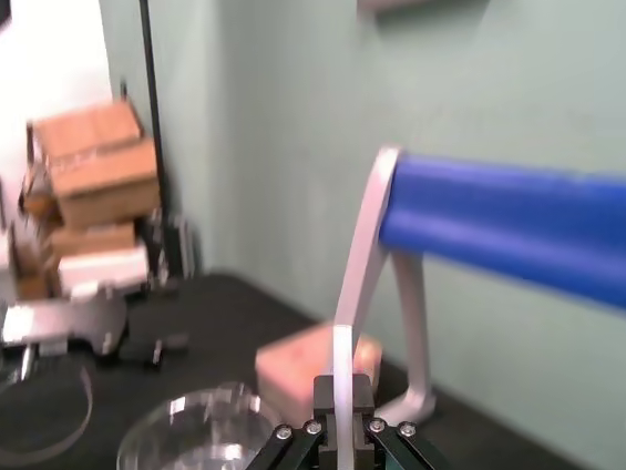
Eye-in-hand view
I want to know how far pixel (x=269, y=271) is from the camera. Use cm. The distance between the lens and pixel (x=269, y=271) is 131.1 cm.
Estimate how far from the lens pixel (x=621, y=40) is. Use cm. From where the picture was taken, pixel (x=621, y=40) is about 52.2 cm away.
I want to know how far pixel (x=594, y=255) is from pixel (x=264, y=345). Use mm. The Euclidean distance from pixel (x=594, y=255) to pixel (x=264, y=345) measures 444 mm.
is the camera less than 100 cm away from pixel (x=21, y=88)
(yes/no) no
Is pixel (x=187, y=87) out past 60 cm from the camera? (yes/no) yes
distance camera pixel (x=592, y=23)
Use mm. Relative to the camera, pixel (x=592, y=23) sits at a depth of 542 mm.
